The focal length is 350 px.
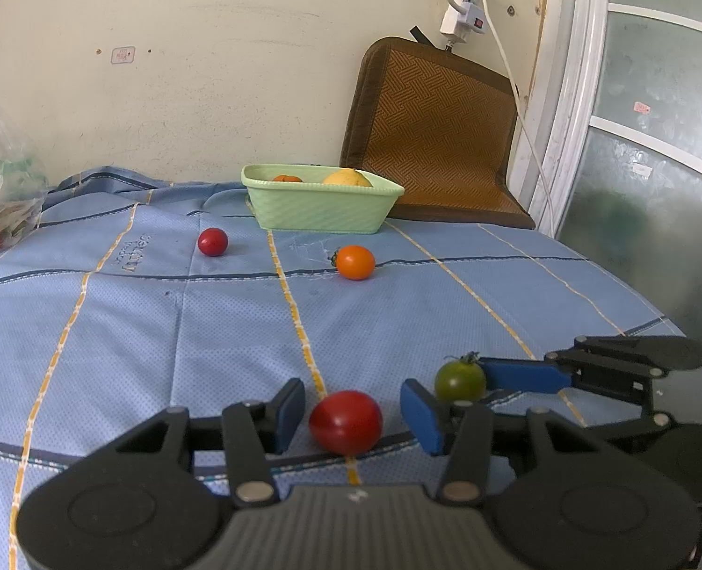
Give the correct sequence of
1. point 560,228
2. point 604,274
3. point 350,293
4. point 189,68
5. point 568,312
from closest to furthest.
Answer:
1. point 350,293
2. point 568,312
3. point 189,68
4. point 604,274
5. point 560,228

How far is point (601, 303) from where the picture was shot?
0.319m

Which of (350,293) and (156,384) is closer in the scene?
(156,384)

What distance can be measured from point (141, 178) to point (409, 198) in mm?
404

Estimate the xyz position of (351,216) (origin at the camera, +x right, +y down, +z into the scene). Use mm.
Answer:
(1, -70, 351)

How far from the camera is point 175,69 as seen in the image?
35.7cm

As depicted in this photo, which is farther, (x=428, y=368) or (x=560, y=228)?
(x=560, y=228)

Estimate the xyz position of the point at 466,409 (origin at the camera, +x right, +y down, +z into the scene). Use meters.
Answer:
(0.036, 0.038, 0.099)

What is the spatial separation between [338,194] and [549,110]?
57.5cm

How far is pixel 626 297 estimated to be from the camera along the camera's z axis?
1.159ft

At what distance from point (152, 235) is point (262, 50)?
0.300 meters

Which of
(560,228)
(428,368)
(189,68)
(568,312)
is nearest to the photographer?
(428,368)

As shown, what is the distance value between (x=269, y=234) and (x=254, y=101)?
0.241 metres

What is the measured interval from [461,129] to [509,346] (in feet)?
1.548

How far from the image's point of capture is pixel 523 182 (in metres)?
0.661

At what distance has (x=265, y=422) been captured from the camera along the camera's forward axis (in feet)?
0.336

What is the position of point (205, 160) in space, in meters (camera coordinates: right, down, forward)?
(-0.208, -0.180, 0.445)

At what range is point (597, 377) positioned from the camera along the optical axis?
0.140m

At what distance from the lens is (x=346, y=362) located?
0.188 meters

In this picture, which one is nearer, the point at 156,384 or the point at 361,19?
the point at 156,384

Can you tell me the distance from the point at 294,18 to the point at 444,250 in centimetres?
38.4

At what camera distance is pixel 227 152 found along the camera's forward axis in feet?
1.489

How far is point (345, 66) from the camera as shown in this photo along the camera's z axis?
44.7 centimetres
